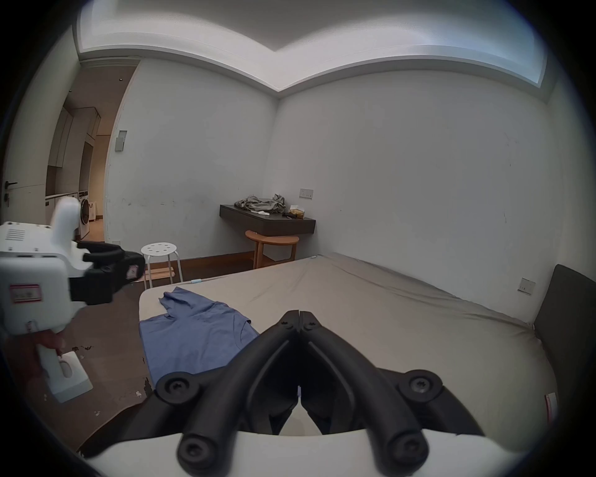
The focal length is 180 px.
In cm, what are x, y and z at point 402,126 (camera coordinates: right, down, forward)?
(85.2, -91.4, 108.4)

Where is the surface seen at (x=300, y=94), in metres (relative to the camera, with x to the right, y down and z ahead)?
(0.042, -1.821, 1.751)

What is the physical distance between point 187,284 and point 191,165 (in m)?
1.434

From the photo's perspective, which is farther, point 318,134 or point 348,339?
point 318,134

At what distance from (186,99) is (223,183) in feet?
3.624

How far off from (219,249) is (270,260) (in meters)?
0.663

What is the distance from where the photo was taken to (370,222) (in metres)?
1.378

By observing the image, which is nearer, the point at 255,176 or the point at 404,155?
the point at 404,155

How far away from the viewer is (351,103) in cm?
135.0

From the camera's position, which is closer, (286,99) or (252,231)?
(252,231)

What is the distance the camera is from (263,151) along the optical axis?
2129 mm

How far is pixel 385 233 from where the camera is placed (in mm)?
1296

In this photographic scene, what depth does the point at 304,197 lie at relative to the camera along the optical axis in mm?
1843

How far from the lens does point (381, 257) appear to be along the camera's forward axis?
52.25 inches

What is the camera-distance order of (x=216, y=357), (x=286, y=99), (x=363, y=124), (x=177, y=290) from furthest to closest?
(x=286, y=99) > (x=363, y=124) > (x=177, y=290) > (x=216, y=357)

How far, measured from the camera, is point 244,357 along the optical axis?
6.3cm

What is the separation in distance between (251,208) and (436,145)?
1.733 meters

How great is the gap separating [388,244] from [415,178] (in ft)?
1.855

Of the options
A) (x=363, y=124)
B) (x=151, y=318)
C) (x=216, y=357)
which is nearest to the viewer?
(x=216, y=357)

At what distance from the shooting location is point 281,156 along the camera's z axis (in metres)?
2.030

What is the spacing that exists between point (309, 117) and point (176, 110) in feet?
4.808

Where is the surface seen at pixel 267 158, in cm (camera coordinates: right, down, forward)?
(-40.5, -107.7, 220.5)

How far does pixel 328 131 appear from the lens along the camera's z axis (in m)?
1.559
